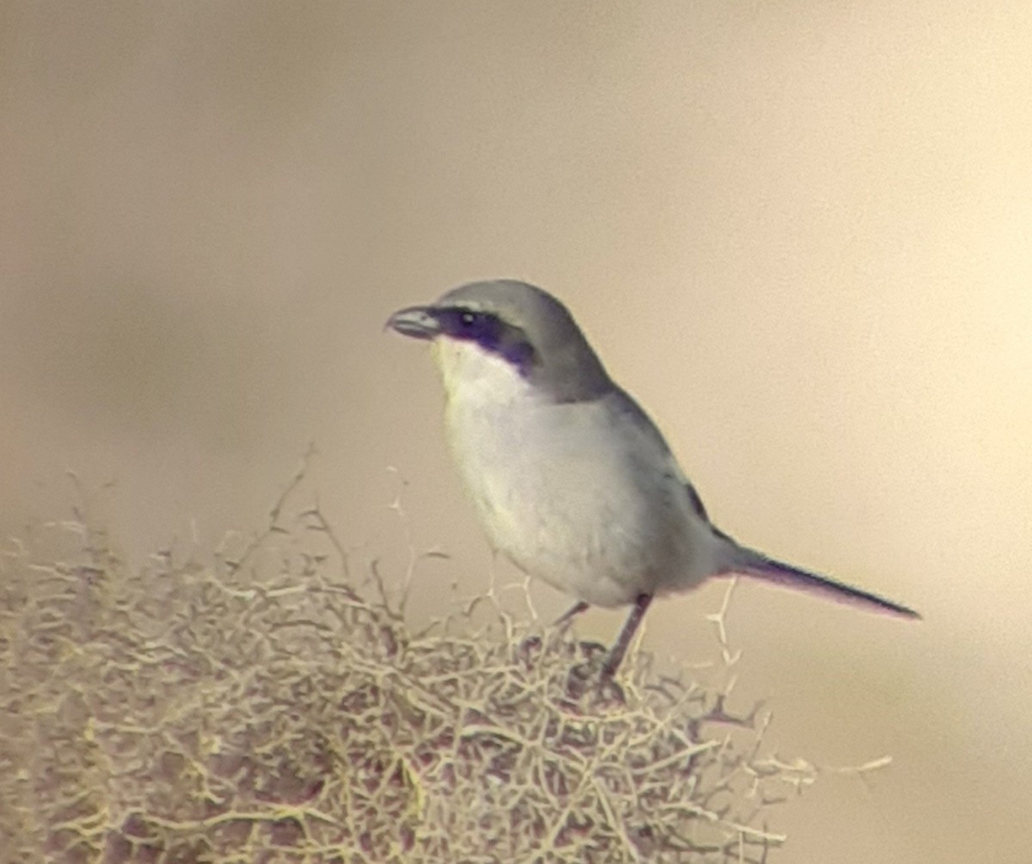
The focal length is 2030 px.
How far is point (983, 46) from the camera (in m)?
0.781
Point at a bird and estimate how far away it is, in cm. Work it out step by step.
Pixel: (576, 465)
Edge pixels: (407, 308), (918, 617)
Size in the image = sqrt((918 - 407)^2 + (617 - 308)^2) = 597 px
Actual size ≈ 21.5 cm
Depth = focal length * actual size / size in the image = 2030 * 21.5 / 597 = 73.1 cm
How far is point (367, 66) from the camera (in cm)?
80.7
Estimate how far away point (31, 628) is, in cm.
64.9
